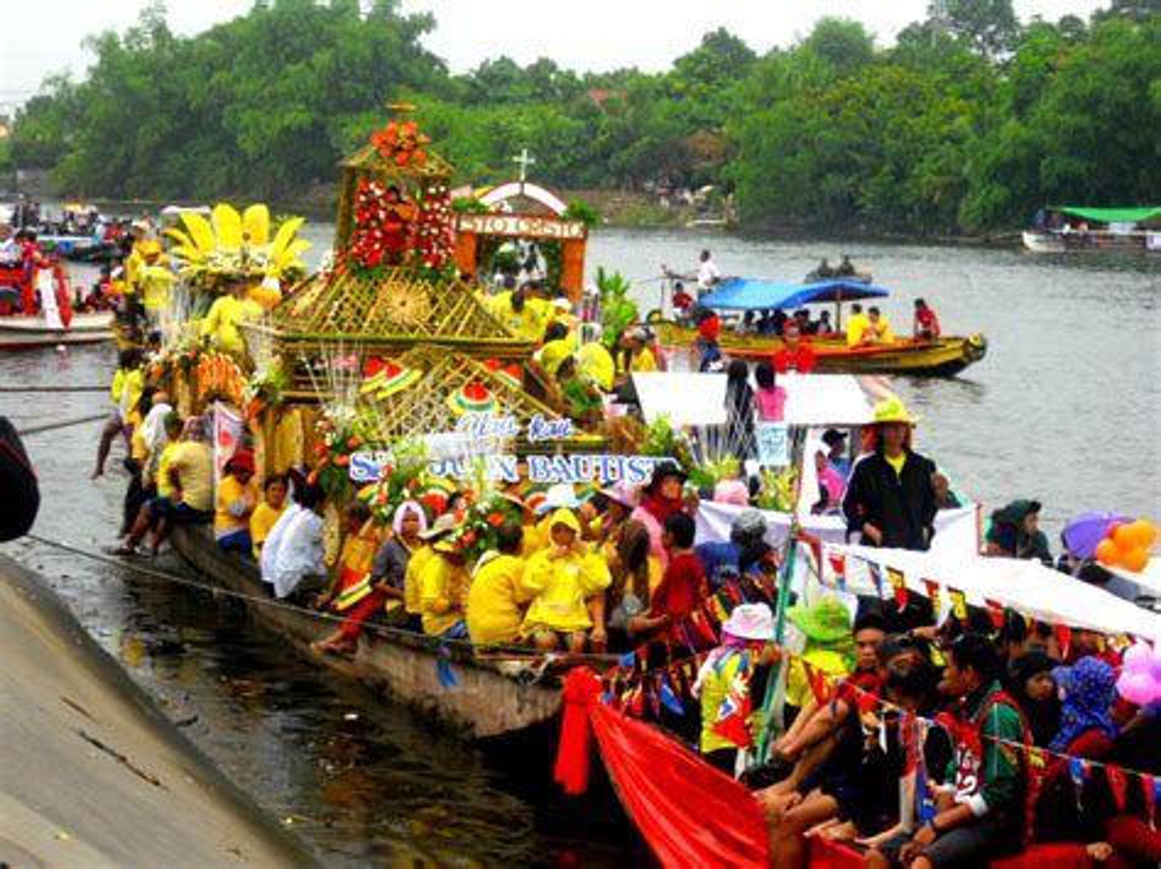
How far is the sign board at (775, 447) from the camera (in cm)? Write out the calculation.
Opposite edges: (773, 422), (773, 468)
True size: about 35.4 cm
Apparent size = 468 - 422 = 46 px
Focal length: about 2330 px
Distance from the camera = focal length * true size / apparent size = 2330 * 35.4 / 46 = 1793.1 cm
